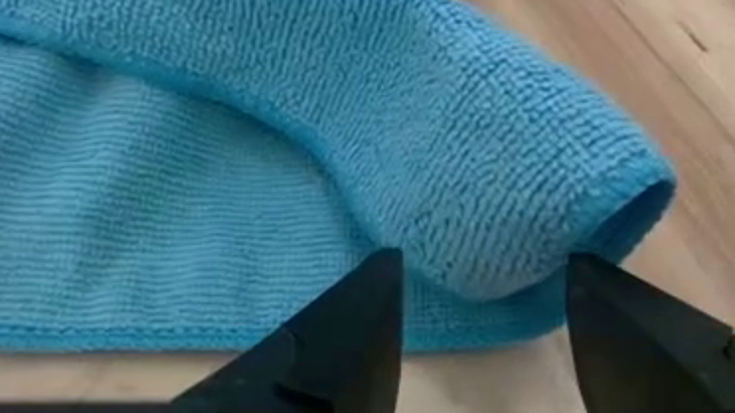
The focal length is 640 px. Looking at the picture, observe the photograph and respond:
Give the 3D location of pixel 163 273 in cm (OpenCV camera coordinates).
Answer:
(-4.4, 1.4, 14.5)

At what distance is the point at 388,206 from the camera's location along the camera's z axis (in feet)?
0.427

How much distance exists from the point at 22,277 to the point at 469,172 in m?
0.095

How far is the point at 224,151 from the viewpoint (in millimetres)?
161

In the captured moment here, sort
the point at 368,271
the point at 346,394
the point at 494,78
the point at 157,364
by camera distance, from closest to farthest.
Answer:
the point at 346,394, the point at 368,271, the point at 494,78, the point at 157,364

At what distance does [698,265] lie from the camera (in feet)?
0.491

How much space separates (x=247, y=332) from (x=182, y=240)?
0.089 ft

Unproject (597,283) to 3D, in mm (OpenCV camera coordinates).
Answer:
(32, 11, 88)

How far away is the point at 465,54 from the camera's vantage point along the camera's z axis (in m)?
0.123

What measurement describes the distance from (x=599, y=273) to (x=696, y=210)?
0.084 m

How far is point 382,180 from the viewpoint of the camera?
0.133 meters

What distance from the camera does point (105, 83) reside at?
15.8cm

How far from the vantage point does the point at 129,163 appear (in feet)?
0.492

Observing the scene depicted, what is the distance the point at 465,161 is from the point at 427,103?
0.053 feet

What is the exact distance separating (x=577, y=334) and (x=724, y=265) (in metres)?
0.076

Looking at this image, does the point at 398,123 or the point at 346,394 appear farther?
the point at 398,123

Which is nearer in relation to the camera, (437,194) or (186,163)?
(437,194)

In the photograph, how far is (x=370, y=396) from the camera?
0.261 ft

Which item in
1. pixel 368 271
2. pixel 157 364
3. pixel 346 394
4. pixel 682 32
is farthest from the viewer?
pixel 682 32

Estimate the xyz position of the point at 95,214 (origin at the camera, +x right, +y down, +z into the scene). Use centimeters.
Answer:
(-5.8, 0.1, 14.6)

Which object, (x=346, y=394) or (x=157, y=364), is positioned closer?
(x=346, y=394)

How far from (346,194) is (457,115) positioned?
0.114 feet

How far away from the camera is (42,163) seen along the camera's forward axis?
0.149 meters
